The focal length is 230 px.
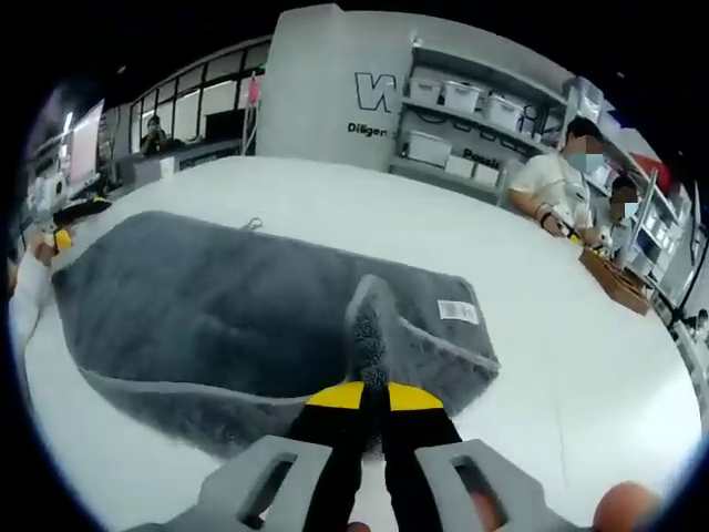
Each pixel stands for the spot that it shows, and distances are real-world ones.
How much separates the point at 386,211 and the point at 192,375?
474 millimetres

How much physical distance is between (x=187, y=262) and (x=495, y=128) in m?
2.09

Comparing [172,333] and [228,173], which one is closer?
[172,333]

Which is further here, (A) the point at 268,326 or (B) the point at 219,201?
(B) the point at 219,201

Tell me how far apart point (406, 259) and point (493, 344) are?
0.18 metres

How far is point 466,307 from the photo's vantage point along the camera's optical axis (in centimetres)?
26.6

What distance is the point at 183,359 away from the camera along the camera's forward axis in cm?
14.7

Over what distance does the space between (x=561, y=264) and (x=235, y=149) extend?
306.9 cm

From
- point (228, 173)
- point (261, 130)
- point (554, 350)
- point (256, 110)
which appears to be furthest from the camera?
point (261, 130)

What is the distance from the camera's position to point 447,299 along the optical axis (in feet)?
0.90

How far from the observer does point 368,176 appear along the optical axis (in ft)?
2.65

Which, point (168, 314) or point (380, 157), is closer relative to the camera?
point (168, 314)

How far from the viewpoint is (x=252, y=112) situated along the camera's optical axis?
195.6 centimetres

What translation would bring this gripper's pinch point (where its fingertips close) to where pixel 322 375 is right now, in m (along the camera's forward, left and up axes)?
(0.043, 0.045, -0.022)

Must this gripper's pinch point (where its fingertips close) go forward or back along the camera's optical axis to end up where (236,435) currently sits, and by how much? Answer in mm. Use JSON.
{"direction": "back", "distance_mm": 20}

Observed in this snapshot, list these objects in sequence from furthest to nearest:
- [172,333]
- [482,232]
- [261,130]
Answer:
[261,130] > [482,232] > [172,333]

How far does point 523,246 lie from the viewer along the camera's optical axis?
0.53 m

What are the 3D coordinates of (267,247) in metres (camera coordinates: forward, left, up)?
(0.306, 0.138, 0.041)

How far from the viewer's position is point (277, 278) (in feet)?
0.84

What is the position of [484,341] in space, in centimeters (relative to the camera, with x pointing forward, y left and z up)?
(22.2, -12.7, -7.0)

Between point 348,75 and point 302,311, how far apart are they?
2.76 metres

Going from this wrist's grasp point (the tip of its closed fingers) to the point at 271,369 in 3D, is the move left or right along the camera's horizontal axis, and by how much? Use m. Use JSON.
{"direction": "left", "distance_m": 0.086}

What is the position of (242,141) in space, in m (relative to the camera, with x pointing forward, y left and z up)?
(2.190, 1.499, 1.636)

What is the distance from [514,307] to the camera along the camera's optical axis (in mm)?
293

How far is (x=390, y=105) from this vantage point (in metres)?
2.00

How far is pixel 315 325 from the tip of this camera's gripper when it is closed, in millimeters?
102

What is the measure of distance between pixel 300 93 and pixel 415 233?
2.67 metres
